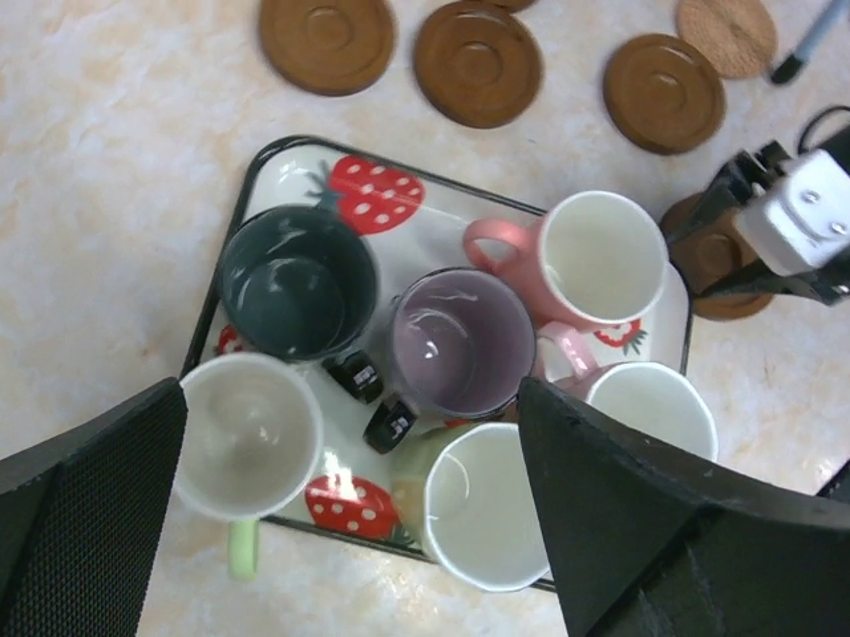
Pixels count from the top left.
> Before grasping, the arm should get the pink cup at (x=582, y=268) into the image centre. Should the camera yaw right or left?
right
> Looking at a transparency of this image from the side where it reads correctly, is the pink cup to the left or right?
right
